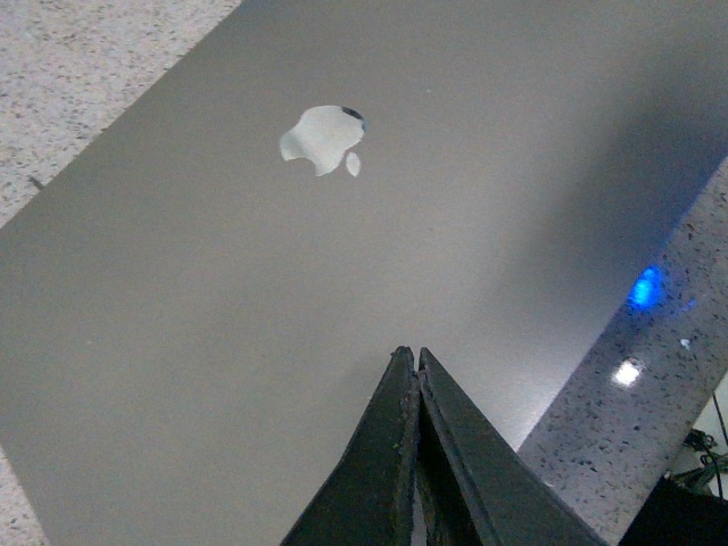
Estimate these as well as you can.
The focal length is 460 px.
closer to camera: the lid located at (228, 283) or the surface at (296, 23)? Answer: lid located at (228, 283)
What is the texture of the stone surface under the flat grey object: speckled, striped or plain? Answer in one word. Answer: Speckled
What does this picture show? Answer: A closed silver Apple laptop lies on a speckled stone surface, with the dark tips of a gripper in front of it.
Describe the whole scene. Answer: A silver laptop with a shiny apple logo on its lid rests on a speckled stone countertop, seen at an angle. Two dark, pointed gripper fingers reach up from the bottom of the view. A blue light and a white light reflect off the counter on the right, and a dark area with some cables is visible in the lower right corner.
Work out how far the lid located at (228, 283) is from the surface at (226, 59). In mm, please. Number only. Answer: 120
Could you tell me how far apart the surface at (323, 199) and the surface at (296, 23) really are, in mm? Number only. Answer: 109
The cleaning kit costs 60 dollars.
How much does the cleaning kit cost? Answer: The cleaning kit costs 60 dollars.
